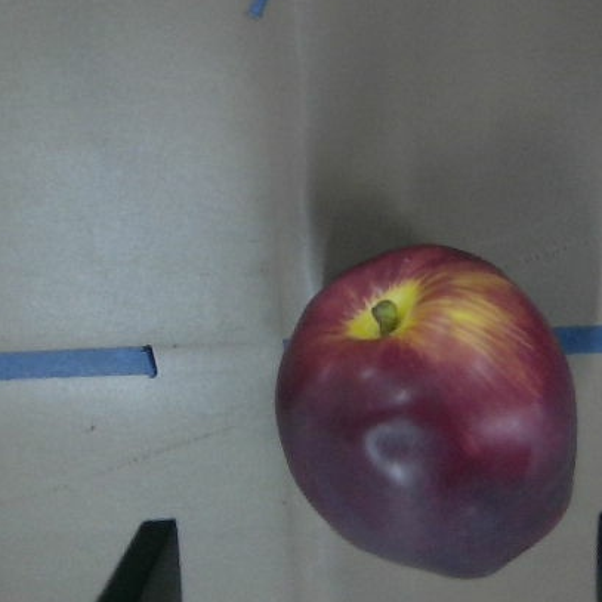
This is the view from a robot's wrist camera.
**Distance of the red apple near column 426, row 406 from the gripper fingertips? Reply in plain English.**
From the end effector fingertips to the red apple near column 426, row 406 it is 0.034 m.

